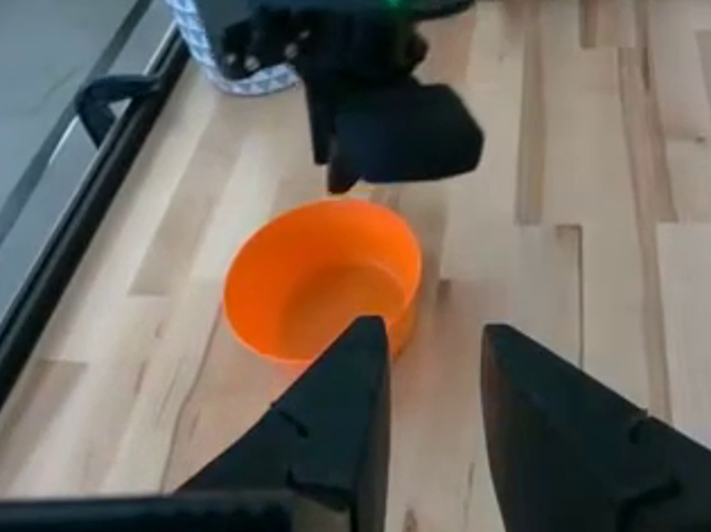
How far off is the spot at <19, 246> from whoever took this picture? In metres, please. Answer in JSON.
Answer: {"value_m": 1.920}
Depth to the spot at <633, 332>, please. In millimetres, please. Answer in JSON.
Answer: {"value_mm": 405}
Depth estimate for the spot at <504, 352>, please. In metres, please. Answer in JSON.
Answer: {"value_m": 0.094}
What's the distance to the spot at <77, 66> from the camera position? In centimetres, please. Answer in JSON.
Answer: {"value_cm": 242.5}
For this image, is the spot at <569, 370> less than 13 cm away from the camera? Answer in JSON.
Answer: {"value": true}
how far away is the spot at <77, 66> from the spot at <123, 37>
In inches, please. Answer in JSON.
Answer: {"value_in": 7.3}
